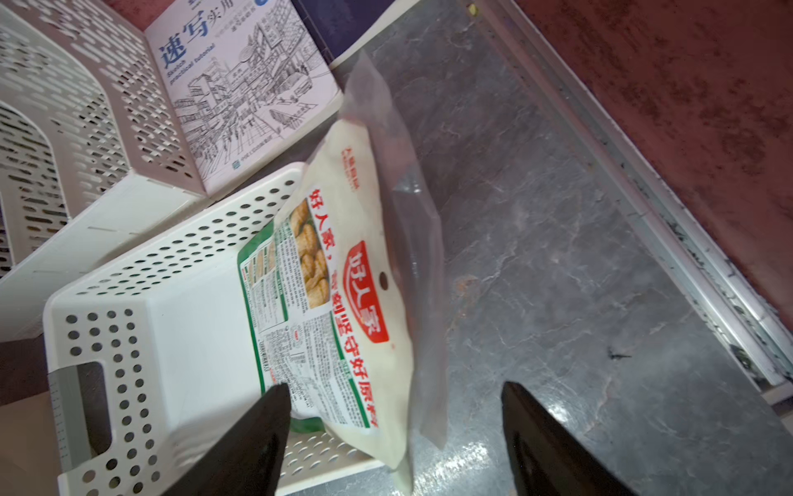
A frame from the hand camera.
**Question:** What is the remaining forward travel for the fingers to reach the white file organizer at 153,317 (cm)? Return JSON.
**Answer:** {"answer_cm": 19.4}

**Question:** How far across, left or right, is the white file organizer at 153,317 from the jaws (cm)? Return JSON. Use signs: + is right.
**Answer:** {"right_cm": -28.6}

